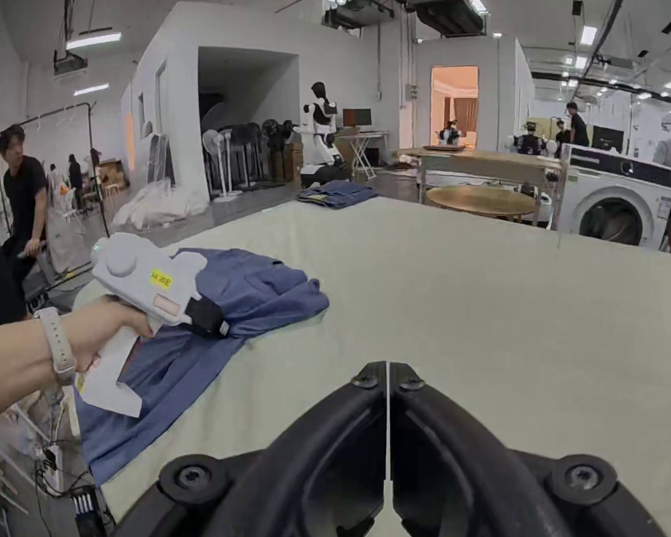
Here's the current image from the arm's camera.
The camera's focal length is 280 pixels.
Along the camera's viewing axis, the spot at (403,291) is 19.8 in out.
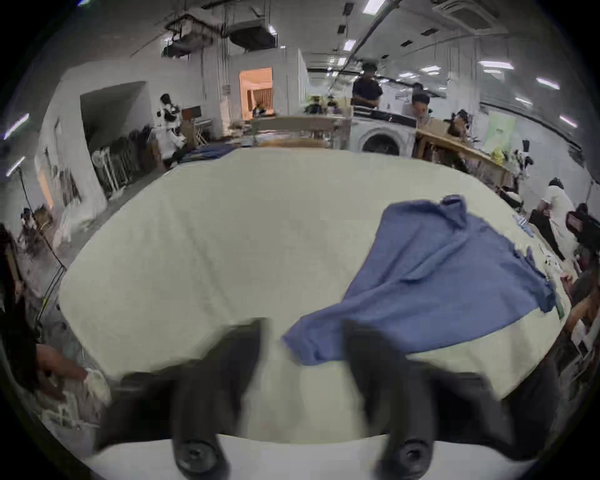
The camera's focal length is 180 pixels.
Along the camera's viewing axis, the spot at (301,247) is 11.9 in out.
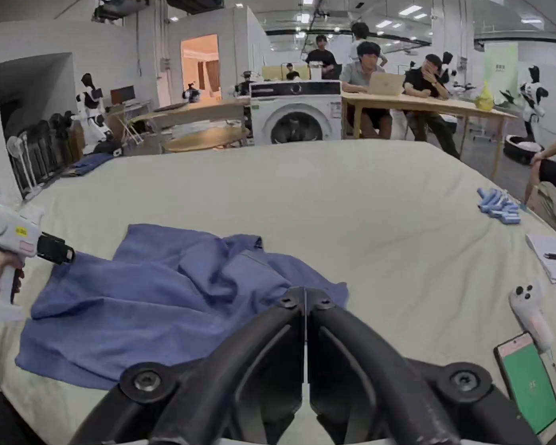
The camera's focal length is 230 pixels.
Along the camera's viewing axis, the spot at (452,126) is 115.9 in out.
